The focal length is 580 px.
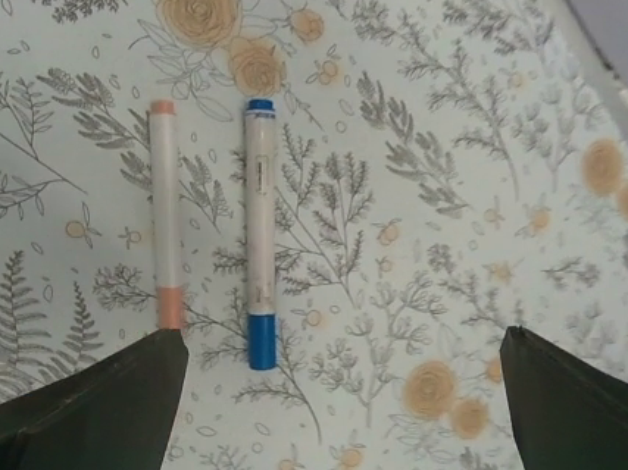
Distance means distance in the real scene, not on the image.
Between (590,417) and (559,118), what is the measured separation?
33.7 centimetres

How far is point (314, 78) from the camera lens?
0.324 meters

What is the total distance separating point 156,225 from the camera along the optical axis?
0.967ft

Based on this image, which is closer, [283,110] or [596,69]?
[283,110]

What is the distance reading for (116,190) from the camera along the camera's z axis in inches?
11.52

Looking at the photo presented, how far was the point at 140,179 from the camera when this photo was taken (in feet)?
0.972

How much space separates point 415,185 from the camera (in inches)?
13.81

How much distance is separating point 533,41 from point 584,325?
0.664 ft

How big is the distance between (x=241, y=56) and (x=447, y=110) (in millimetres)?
129

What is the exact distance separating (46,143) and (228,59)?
0.098 metres

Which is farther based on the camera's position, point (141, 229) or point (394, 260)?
point (394, 260)

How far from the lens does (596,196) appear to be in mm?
403

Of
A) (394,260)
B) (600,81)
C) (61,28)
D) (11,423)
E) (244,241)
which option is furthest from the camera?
(600,81)

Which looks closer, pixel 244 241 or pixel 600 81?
pixel 244 241

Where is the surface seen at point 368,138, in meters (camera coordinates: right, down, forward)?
(0.032, -0.056, 0.338)

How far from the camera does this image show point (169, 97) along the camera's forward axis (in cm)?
29.9

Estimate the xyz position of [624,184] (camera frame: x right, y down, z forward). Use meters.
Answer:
(0.227, -0.037, 0.411)

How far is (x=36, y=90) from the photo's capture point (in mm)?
278

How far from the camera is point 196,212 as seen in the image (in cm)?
30.7

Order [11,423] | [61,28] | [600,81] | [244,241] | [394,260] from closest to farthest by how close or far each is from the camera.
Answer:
[11,423], [61,28], [244,241], [394,260], [600,81]

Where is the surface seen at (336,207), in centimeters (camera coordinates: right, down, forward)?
(1.3, -1.5, 33.4)

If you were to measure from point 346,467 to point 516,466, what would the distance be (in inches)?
5.34

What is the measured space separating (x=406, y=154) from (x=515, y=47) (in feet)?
0.347
